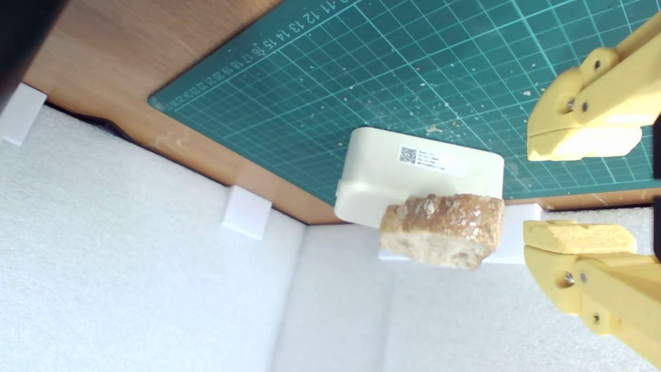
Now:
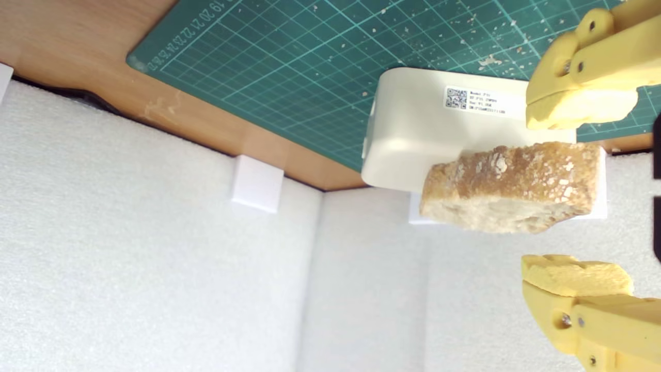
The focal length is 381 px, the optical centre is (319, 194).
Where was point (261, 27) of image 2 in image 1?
[259, 88]
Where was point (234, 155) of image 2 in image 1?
[229, 185]
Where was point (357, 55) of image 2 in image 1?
[333, 115]
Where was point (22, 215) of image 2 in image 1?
[37, 221]
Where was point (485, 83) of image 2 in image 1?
[431, 145]
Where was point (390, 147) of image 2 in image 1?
[355, 188]
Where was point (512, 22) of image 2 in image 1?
[446, 104]
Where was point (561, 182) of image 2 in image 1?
[470, 223]
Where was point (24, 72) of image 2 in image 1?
[56, 99]
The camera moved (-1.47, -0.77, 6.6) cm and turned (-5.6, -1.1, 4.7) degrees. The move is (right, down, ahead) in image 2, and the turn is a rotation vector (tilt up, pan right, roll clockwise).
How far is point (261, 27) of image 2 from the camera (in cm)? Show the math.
Match in image 1: (259, 88)
Lens distortion: small
Corrected for the turn = (259, 88) rotated by (5.6, 1.1, -4.7) degrees = (254, 52)
Parallax in y = 52 - 27 = 25 px
Pixels from centre = 52 - 194 = -142 px
Depth = (focal length * move down - pixels from centre * move ahead) / parallax = (381 * (-0.77) - (-142) * 6.6) / 25 = (-293.37 - (-937.2)) / 25 = 643.83 / 25 = 25.8 cm
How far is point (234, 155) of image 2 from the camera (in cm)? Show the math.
Match in image 1: (229, 185)
Lens distortion: small
Corrected for the turn = (229, 185) rotated by (5.6, 1.1, -4.7) degrees = (234, 155)
Parallax in x = 234 - 234 = 0 px, too small to triangulate
Depth ≈ 55.3 cm
